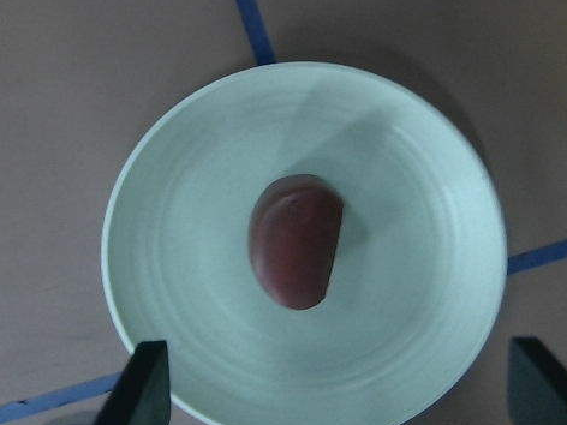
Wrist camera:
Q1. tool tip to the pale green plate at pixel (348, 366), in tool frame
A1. Right 2 centimetres, down 8 centimetres, forward 14 centimetres.

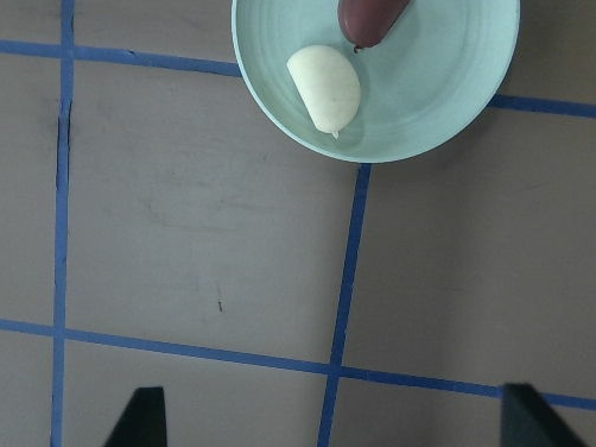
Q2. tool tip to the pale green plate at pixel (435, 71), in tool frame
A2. Right 10 centimetres, up 13 centimetres, forward 26 centimetres.

